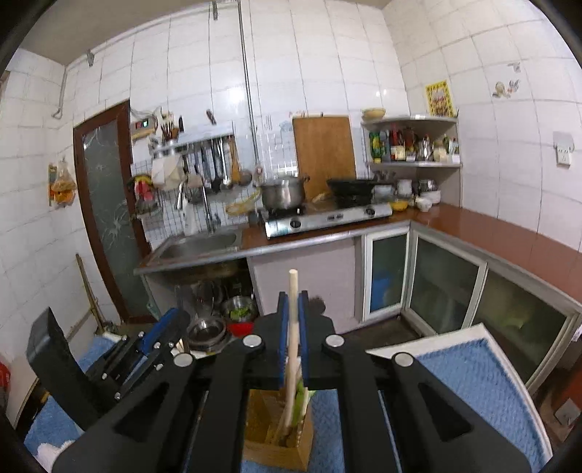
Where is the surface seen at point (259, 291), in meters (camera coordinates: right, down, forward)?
(-0.163, 0.271, 1.129)

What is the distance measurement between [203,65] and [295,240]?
1.41 meters

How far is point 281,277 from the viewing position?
3.727 ft

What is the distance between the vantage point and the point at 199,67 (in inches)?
45.42

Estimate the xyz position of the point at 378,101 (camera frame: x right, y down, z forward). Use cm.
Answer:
(70.1, -111.0, 146.0)

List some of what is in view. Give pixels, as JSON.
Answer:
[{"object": "blue towel", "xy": [466, 382]}, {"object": "pale wooden stick-like utensil", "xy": [293, 349]}, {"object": "wooden utensil holder", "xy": [280, 444]}]

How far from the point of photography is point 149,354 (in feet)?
0.47

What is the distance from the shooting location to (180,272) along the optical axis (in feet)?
3.48

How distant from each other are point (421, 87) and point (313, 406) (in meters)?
2.06

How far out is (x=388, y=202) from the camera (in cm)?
124.7

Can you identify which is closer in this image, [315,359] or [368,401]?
[368,401]

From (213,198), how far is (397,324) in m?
1.50

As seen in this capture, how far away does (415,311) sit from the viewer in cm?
120.9

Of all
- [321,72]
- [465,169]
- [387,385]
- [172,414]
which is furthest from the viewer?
[321,72]

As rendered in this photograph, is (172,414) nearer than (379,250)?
Yes

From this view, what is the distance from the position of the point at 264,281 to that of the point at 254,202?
60.6 cm

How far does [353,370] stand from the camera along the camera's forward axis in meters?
0.06

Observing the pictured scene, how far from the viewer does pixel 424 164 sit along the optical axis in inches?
47.69
